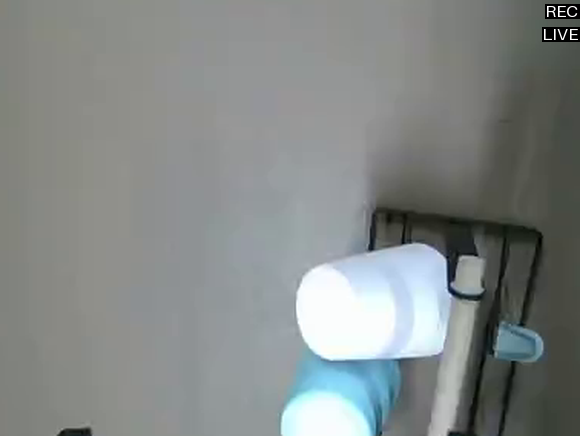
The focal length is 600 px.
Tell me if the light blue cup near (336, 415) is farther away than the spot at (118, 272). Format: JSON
{"result": false}

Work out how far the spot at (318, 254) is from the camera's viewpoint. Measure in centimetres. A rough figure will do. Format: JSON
{"result_cm": 50}

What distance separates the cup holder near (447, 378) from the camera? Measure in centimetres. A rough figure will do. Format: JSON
{"result_cm": 32}

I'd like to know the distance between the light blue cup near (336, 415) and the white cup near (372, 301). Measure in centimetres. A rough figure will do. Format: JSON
{"result_cm": 7}

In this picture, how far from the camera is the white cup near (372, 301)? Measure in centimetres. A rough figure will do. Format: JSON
{"result_cm": 34}

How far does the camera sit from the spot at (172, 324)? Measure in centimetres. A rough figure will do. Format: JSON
{"result_cm": 54}

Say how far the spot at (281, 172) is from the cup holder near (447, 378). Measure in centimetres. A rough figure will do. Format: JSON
{"result_cm": 23}

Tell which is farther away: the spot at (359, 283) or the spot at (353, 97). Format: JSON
{"result": "spot at (353, 97)"}

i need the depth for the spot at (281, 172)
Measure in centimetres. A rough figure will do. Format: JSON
{"result_cm": 49}

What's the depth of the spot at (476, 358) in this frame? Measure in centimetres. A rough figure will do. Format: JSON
{"result_cm": 48}

